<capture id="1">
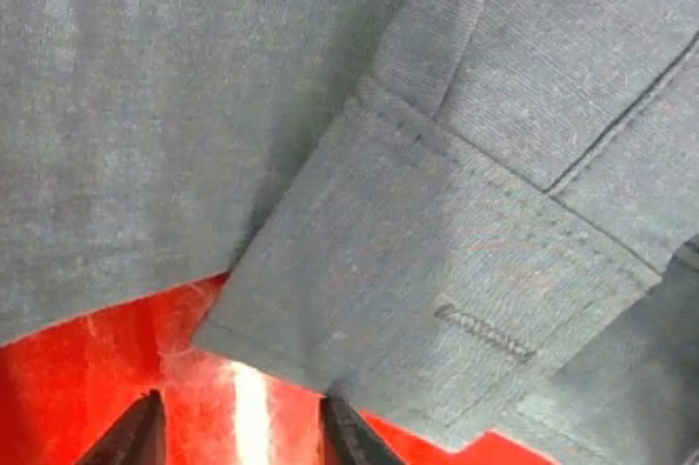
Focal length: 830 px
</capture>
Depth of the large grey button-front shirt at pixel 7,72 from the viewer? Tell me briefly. Roughly 10.7 cm.
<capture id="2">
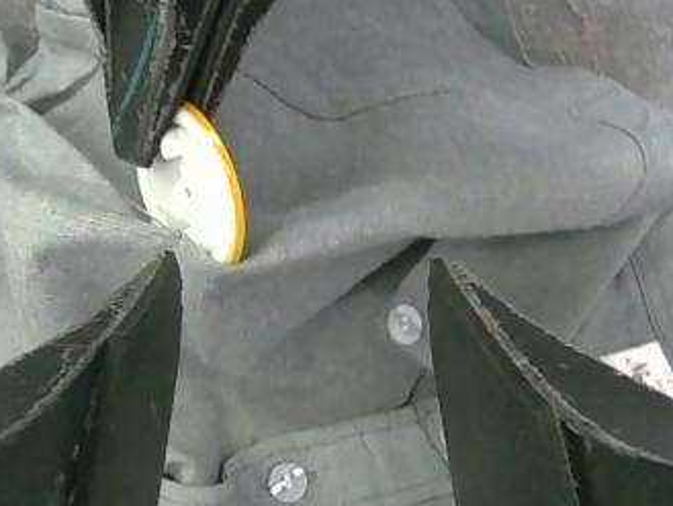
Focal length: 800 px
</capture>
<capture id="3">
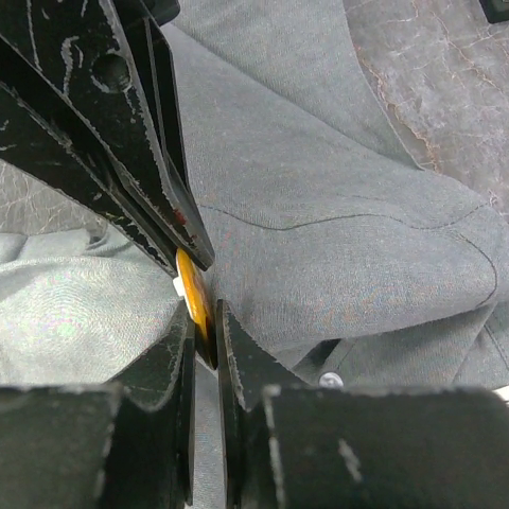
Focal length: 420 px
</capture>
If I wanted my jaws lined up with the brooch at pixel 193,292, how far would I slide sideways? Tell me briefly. 0.5 cm left.
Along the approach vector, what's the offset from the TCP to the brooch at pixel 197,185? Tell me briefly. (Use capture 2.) Roughly 3.4 cm.
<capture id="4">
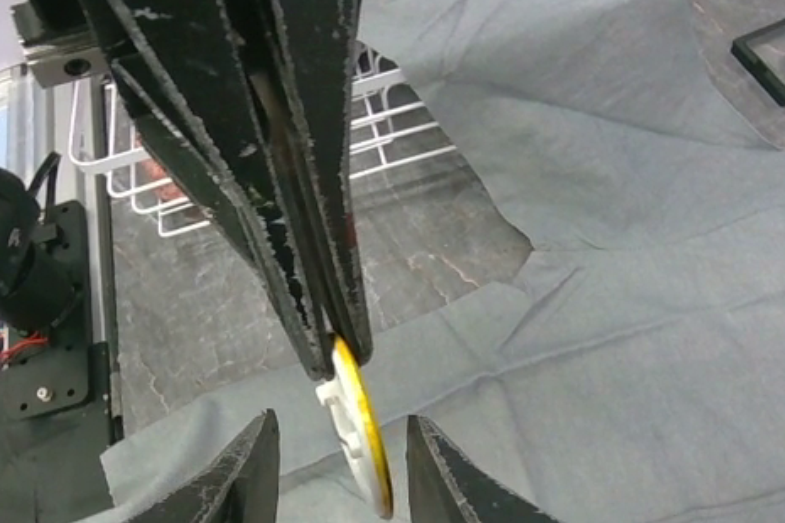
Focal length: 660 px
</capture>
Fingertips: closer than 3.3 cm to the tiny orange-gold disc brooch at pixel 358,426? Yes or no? yes
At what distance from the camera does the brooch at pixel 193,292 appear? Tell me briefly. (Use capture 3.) About 13.0 cm from the camera.
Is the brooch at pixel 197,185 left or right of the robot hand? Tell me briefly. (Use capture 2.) Left, as far as I can tell.
